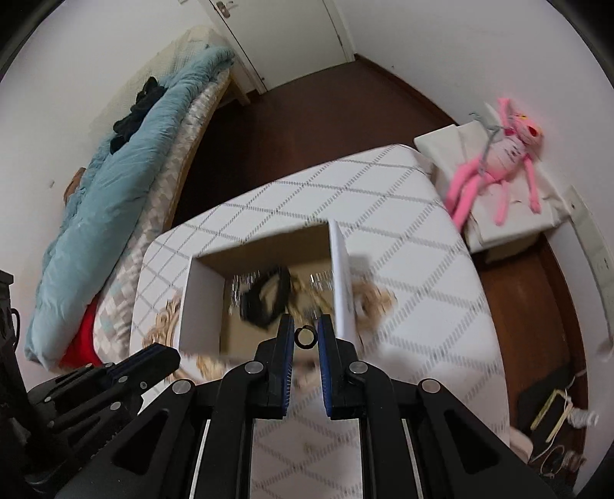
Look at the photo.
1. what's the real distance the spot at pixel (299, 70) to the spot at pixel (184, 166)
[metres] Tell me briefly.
Roughly 1.62m.
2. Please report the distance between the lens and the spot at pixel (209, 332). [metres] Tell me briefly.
Around 0.26m.
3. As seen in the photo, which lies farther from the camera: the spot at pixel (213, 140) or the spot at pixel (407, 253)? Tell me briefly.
The spot at pixel (213, 140) is further away.
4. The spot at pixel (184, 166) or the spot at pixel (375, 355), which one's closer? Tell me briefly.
the spot at pixel (375, 355)
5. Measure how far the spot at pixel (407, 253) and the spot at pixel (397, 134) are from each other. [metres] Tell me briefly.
Somewhere around 0.96m.
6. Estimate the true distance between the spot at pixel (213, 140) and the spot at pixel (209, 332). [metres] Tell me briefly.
About 1.77m.
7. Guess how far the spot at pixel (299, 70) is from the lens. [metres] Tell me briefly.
Maybe 1.56m.
